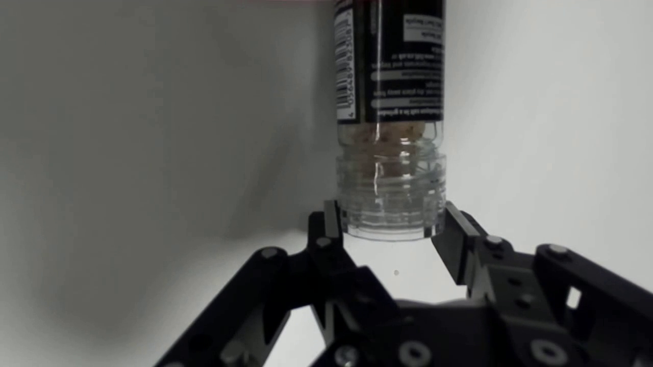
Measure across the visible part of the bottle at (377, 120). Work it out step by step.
Real size ≈ 3.9 cm
Edge pixels: (336, 120), (442, 120)
Size in pixels = 442 − 336 = 106 px
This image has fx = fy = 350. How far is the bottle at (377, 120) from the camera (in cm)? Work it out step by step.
Distance = focal length × real size / size in pixels = 350 × 3.9 / 106 = 12.9 cm
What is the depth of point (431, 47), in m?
0.121
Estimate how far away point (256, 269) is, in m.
0.111
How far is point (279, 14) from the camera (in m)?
0.140
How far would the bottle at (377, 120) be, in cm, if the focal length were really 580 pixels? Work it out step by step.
Distance = focal length × real size / size in pixels = 580 × 3.9 / 106 = 21.3 cm
